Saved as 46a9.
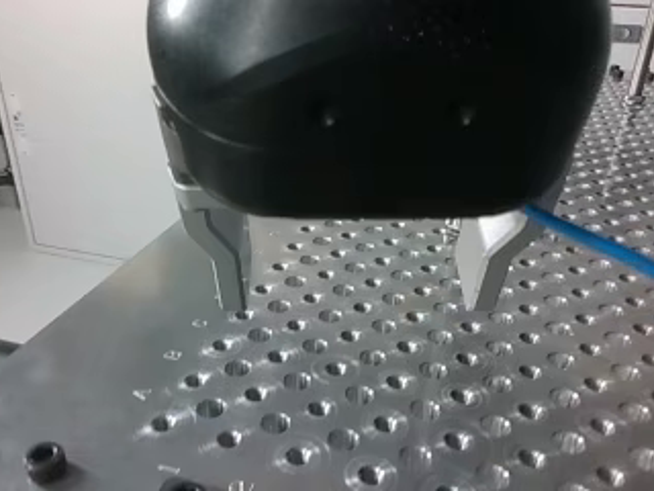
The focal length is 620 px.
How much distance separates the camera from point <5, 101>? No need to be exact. 5 feet
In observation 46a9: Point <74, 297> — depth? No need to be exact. 5 feet
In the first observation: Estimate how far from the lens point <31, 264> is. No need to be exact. 5 feet
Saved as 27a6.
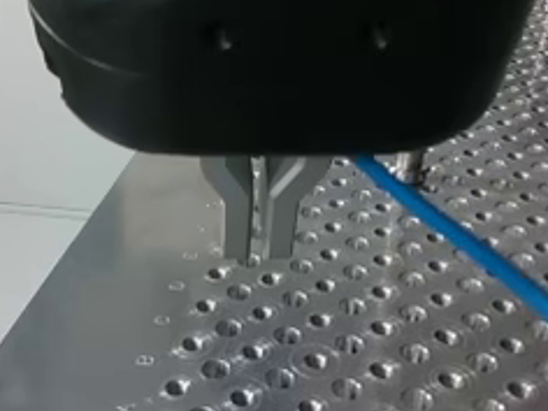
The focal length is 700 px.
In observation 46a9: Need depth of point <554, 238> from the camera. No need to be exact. 1 foot
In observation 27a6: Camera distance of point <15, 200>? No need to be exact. 5 feet
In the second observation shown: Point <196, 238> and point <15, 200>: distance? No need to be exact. 5 feet
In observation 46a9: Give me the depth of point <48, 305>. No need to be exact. 5 feet
